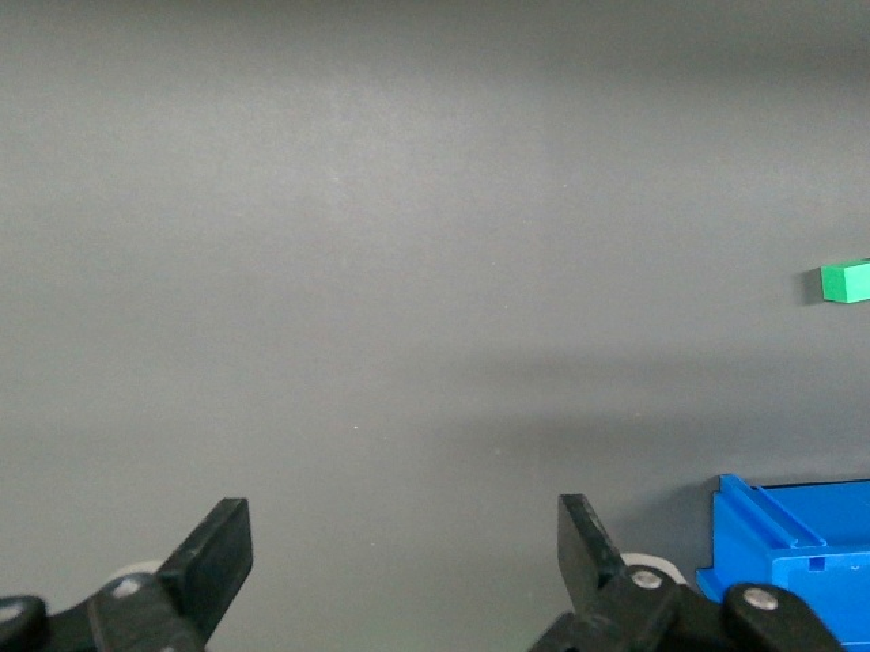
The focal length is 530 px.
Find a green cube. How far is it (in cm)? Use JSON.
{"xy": [846, 281], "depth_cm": 52.4}
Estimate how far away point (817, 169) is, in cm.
53.5
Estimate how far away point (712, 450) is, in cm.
58.7
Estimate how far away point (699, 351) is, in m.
0.57
